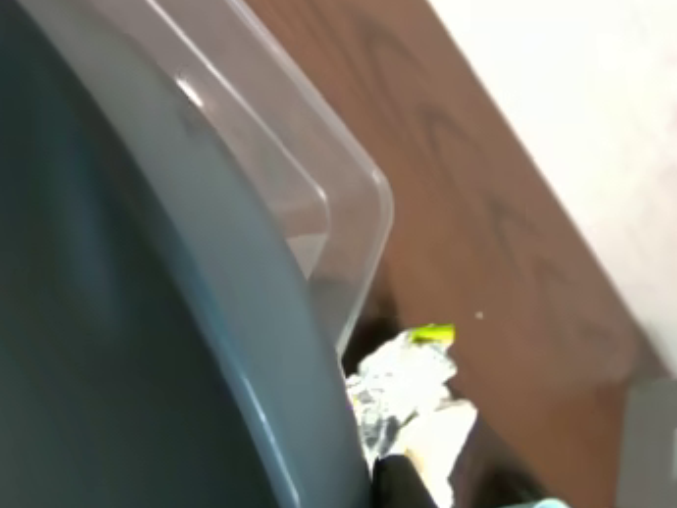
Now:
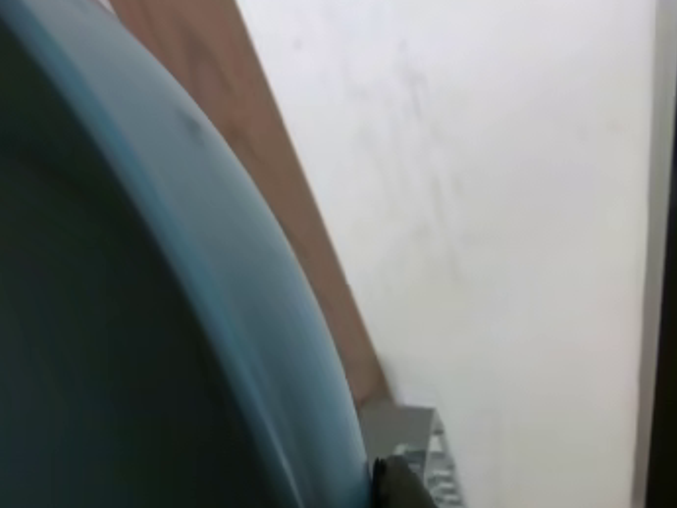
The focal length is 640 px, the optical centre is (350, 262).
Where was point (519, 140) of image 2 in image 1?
out of view
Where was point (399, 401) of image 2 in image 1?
[675, 373]
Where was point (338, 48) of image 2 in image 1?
out of view
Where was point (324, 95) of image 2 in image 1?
[524, 44]
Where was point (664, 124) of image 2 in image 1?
out of view
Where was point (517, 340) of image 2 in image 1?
out of view
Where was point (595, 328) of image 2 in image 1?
out of view
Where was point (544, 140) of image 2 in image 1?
out of view
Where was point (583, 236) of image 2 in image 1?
out of view
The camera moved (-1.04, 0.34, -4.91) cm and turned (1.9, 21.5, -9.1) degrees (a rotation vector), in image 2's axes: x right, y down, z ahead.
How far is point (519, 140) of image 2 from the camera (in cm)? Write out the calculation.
In image 1: out of view, so can't triangulate
Depth by eye: about 62.6 cm
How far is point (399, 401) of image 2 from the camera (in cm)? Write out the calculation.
In image 1: (675, 373)
Lens distortion: small
With the camera's turn undone = (675, 373) rotated by (-1.9, -21.5, 9.1) degrees = (392, 410)
Shift in y = 410 - 401 = 9 px, too small to triangulate
Depth by eye: about 99.7 cm
